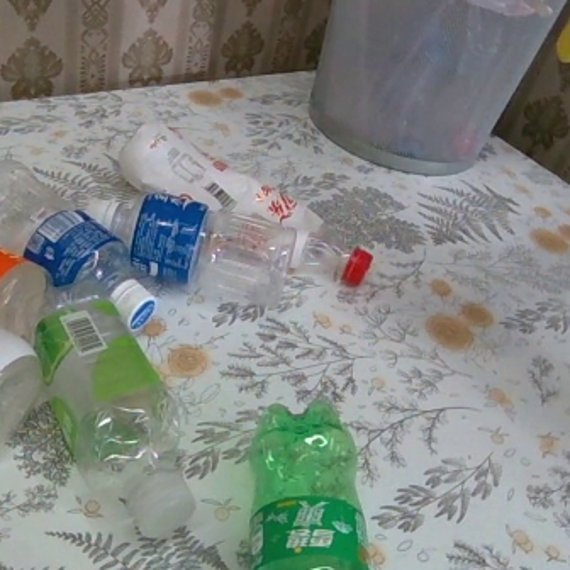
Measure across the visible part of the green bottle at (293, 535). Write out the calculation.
True size ≈ 5.6 cm
Edges: (251, 536), (364, 534)
Size in the image = √((364 − 251)² + (536 − 534)²) = 113 px
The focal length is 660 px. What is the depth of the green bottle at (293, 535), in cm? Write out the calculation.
Depth = focal length × true size / size in the image = 660 × 5.6 / 113 = 32.7 cm
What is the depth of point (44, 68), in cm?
71.3
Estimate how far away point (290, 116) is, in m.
0.784
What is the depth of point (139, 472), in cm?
34.8
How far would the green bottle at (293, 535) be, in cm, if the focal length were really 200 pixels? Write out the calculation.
Depth = focal length × true size / size in the image = 200 × 5.6 / 113 = 9.9 cm
